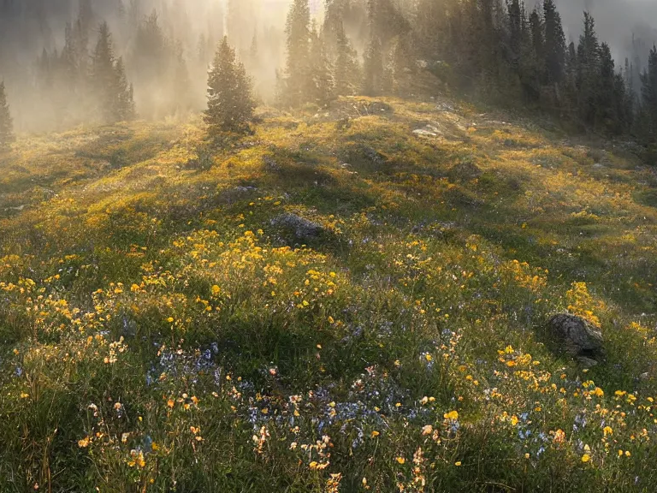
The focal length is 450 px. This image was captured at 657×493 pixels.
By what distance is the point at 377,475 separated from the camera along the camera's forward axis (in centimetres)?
388

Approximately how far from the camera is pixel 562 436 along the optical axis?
13.9 ft

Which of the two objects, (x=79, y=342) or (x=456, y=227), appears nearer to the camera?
(x=79, y=342)

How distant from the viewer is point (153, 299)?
6974 mm

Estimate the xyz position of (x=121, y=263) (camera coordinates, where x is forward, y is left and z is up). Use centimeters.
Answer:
(1012, 472, -38)

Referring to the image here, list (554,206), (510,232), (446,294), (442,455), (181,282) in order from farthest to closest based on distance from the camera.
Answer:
(554,206), (510,232), (446,294), (181,282), (442,455)

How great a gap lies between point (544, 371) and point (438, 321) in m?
1.85

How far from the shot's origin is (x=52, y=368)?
16.2 ft

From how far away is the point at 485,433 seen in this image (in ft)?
14.3

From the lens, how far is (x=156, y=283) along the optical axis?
7.99 meters

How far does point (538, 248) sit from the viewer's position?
17.8m

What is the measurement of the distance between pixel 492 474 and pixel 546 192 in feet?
95.7

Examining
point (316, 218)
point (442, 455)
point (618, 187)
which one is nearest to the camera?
point (442, 455)

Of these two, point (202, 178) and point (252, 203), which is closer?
point (252, 203)

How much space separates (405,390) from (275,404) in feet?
5.37

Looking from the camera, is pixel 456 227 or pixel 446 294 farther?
pixel 456 227

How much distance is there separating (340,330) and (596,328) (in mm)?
6102

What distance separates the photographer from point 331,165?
27.0 m

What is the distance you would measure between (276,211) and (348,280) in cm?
659

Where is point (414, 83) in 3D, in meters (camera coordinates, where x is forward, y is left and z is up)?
(78.99, -15.22, 28.86)

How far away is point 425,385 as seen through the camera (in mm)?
5622

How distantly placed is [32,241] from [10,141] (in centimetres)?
6745

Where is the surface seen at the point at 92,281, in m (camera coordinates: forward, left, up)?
(9.22, 4.88, -0.72)
